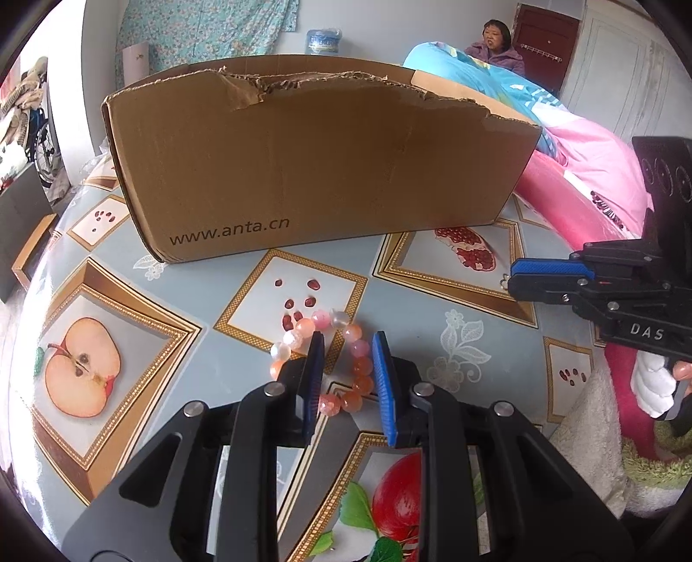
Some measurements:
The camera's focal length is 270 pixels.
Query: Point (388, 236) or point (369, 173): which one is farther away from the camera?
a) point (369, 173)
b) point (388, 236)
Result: b)
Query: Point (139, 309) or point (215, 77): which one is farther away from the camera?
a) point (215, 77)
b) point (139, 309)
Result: b)
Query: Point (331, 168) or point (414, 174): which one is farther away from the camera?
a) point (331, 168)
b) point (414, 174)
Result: b)
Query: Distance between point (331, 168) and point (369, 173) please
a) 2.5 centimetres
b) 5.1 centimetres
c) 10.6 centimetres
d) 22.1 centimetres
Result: a)
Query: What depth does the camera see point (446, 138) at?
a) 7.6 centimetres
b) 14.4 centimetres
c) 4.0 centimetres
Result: b)
